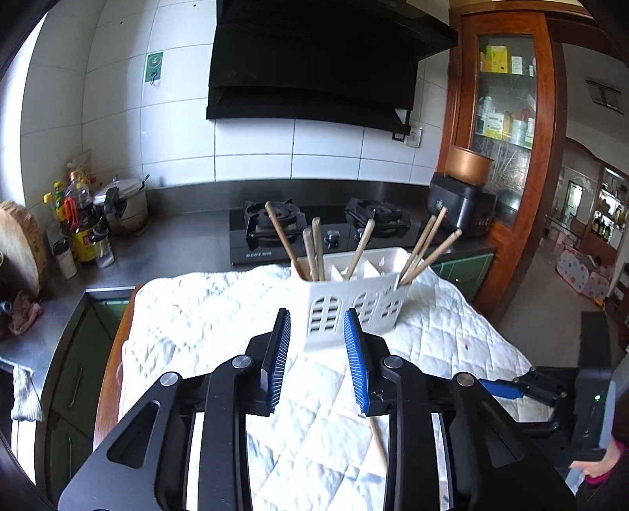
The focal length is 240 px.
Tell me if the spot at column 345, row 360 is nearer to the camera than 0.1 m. no
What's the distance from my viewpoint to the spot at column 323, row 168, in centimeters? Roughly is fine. 105
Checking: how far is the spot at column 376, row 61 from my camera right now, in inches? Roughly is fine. 30
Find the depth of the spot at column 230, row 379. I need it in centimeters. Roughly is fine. 7
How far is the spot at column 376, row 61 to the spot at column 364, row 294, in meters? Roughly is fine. 0.98
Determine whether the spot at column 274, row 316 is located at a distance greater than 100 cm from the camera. no
